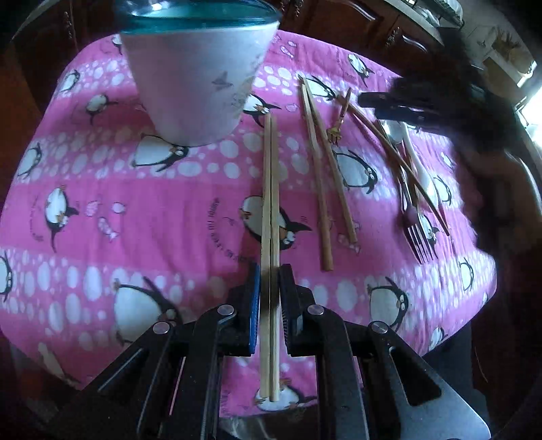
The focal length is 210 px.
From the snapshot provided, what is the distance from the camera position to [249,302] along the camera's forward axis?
8.7 cm

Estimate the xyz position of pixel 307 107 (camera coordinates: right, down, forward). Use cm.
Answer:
(4.7, -13.6, 21.9)

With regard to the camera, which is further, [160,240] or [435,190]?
[435,190]

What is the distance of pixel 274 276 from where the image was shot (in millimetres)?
130

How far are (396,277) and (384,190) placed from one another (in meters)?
0.096

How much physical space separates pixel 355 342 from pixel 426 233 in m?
0.206

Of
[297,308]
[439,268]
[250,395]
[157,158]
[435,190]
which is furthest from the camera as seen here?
[435,190]

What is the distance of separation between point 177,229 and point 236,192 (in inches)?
2.13

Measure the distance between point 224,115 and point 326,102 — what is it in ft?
0.522

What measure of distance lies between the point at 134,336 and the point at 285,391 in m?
0.111

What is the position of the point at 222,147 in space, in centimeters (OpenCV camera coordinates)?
(-4.1, -6.7, 17.6)

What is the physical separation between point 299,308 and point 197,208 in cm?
10.6

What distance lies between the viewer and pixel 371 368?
5.1cm

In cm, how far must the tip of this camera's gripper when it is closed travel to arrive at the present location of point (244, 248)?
2.8

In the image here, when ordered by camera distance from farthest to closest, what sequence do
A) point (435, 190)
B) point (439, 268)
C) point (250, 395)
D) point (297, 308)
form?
1. point (435, 190)
2. point (439, 268)
3. point (250, 395)
4. point (297, 308)

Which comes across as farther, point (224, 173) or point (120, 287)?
point (224, 173)

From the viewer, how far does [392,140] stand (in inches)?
9.67

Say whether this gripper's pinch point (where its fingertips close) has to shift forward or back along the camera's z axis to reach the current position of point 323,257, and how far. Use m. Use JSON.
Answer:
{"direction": "forward", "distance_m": 0.026}

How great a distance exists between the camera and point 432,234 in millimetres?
199

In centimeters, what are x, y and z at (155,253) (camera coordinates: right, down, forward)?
(-7.9, 2.2, 13.0)

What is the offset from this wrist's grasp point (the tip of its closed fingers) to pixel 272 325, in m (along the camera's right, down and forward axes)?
(0.003, 0.028, -0.016)

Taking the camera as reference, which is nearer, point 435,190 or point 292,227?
point 292,227

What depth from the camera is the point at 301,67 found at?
0.798 ft

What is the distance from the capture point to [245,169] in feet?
0.565

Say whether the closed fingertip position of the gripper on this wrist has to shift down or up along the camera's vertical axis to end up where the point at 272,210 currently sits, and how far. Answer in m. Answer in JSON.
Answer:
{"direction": "up", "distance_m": 0.043}

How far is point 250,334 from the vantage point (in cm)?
7.0

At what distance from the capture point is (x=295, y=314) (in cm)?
7.7
